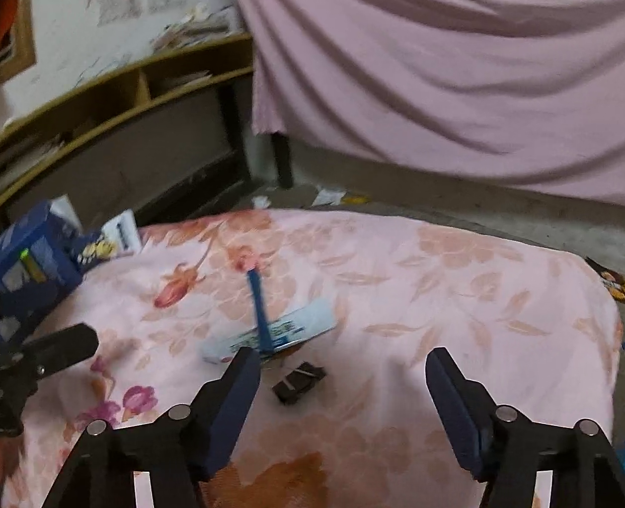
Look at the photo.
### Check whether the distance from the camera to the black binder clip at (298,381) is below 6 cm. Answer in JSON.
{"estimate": false}

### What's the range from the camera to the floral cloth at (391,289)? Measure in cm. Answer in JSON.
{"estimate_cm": 18.2}

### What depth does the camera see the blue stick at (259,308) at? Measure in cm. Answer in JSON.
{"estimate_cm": 18.2}

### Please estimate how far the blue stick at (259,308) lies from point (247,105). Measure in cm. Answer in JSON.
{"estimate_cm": 129.5}

